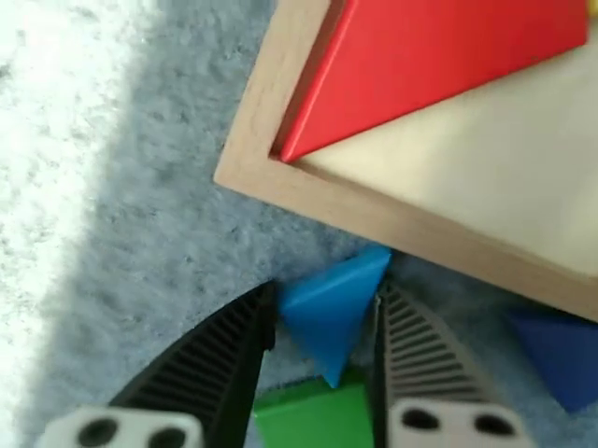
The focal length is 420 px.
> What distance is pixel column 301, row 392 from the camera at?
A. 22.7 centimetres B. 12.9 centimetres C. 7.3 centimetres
B
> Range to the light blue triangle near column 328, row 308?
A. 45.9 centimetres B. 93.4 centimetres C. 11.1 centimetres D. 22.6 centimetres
C
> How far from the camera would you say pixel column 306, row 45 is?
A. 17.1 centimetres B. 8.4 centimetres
B
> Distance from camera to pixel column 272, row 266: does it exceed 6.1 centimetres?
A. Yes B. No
A
